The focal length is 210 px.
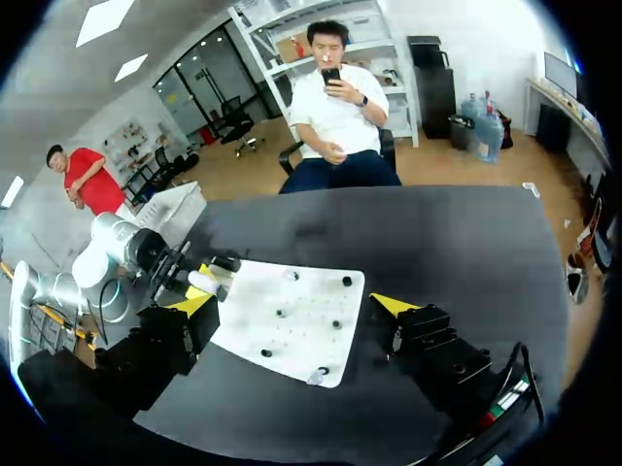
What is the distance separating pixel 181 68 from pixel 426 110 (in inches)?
178.15

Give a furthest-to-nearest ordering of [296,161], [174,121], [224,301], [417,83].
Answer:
[174,121] → [296,161] → [417,83] → [224,301]

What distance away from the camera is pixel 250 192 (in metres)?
2.06

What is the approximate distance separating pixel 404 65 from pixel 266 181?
5.726ft

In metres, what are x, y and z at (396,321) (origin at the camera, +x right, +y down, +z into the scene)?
(0.041, 0.040, 0.074)

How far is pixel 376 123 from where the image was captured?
0.91 meters

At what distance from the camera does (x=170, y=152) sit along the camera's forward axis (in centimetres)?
367.1

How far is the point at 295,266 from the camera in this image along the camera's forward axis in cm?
31.5

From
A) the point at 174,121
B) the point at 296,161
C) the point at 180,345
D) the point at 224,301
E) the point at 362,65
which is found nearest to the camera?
the point at 180,345

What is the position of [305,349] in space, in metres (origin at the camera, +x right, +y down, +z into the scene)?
(0.007, 0.154, 0.224)

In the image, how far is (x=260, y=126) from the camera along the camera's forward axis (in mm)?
3579

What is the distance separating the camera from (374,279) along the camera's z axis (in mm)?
260

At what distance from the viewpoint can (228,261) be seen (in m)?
0.34

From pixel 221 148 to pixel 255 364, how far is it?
4.11 metres

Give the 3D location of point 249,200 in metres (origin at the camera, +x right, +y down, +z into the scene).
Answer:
(-0.128, -0.066, 0.511)

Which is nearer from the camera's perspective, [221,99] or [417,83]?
[417,83]

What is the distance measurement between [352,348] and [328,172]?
779 millimetres

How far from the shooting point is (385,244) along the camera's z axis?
11.36 inches

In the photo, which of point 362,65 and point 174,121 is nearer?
point 362,65

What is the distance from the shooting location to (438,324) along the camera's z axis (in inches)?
2.43

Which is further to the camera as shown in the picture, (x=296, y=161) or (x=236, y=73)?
(x=236, y=73)

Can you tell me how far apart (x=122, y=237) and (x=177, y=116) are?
16.396 feet

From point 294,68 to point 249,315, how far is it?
7.350ft
